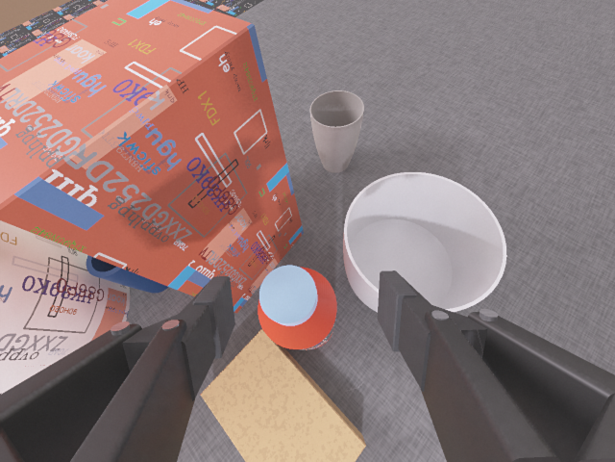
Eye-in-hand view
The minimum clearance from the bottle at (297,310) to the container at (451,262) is 2cm.
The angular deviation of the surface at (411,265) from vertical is 90°.
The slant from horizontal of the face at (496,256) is 90°.
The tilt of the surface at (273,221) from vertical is 0°.
